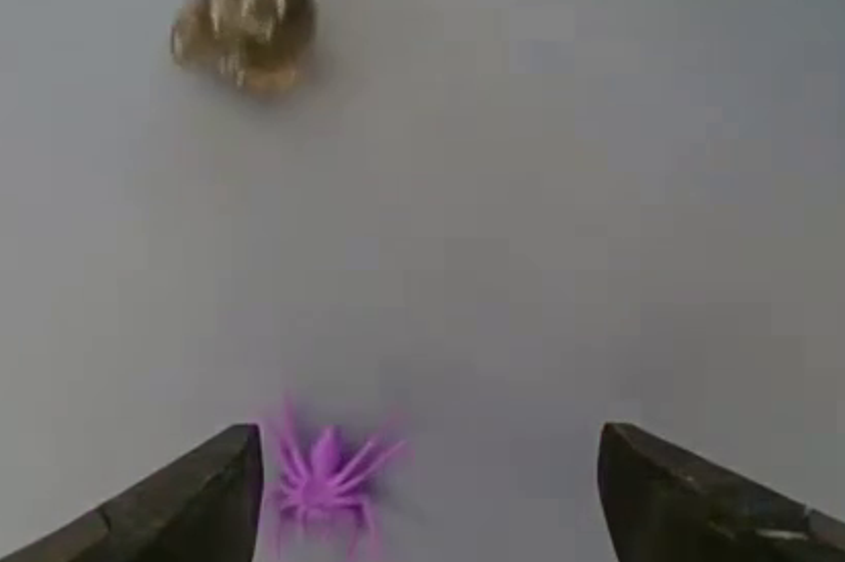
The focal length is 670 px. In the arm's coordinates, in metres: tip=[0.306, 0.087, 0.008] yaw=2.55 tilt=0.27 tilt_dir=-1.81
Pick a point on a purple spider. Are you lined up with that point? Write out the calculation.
Purple spider: at (322, 489)
Going straight down, the gripper lands at: (438, 432)
Error right in the picture ≈ -0.022 m
Error up in the picture ≈ -0.012 m
Picture right, in the arm's axes = (cos(yaw), sin(yaw)) = (cos(2.55), sin(2.55)) = (-0.830, 0.558)
Picture up, in the arm's axes = (-sin(yaw), cos(yaw)) = (-0.558, -0.830)
Move = error right × picture right + error up × picture up = -0.022 × (-0.830, 0.558) + (-0.012) × (-0.558, -0.830) = (0.025, -0.002) m
Target = tip + move = (0.306, 0.087) + (0.025, -0.002) = (0.331, 0.085) m
Distance to move = √(0.025² + (-0.002)²) = 0.025 m
Lined up (within 0.02 m)? 0.025 ≥ 0.02, so no
